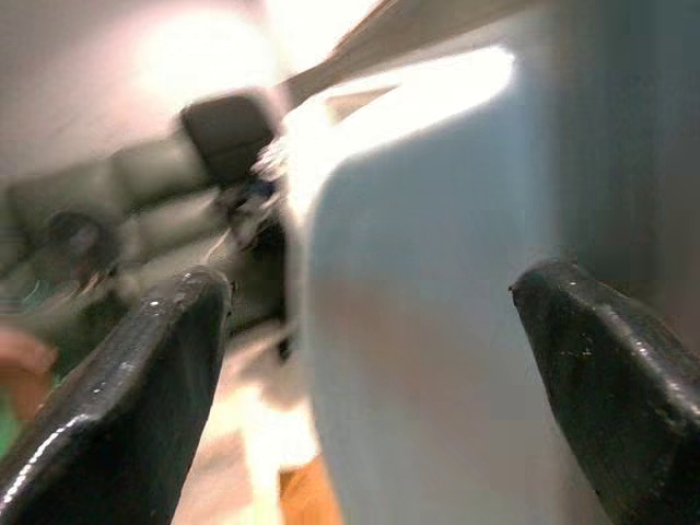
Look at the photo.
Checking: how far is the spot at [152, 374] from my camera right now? 6.3 cm.
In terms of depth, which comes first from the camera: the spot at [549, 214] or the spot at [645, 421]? The spot at [645, 421].
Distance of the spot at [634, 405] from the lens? 6.4 cm.
